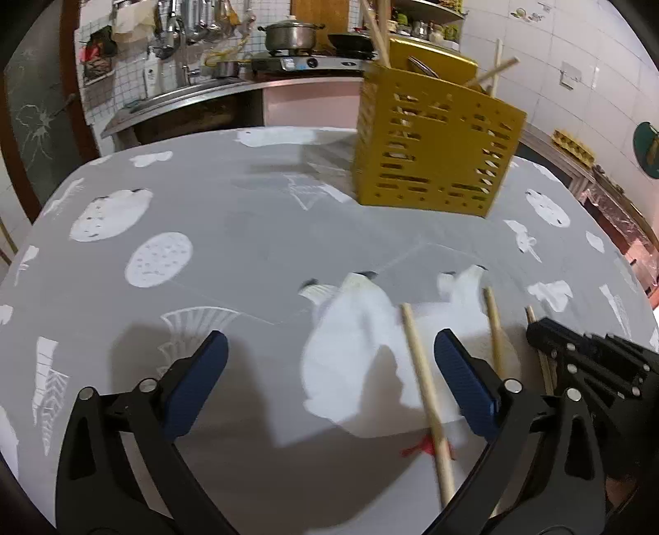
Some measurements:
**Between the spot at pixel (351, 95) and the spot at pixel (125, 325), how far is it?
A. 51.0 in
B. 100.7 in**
A.

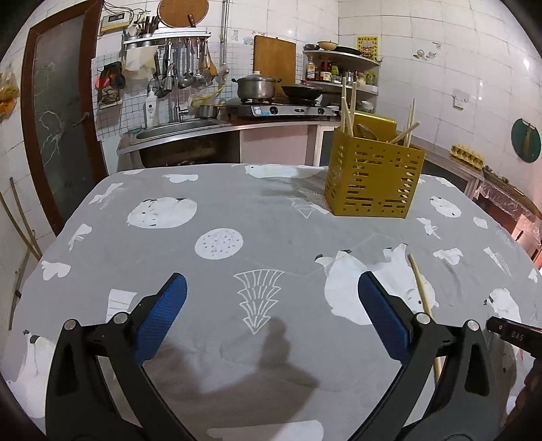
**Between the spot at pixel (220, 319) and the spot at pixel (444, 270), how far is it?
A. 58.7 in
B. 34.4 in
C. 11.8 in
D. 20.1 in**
C.

